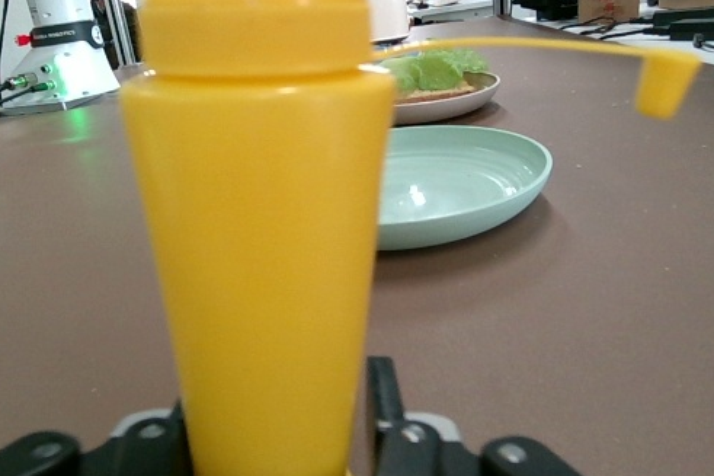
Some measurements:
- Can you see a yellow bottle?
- Yes
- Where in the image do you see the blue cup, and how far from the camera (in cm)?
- The camera can't see the blue cup from here.
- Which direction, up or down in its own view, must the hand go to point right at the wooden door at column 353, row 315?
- I can't see the wooden door here.
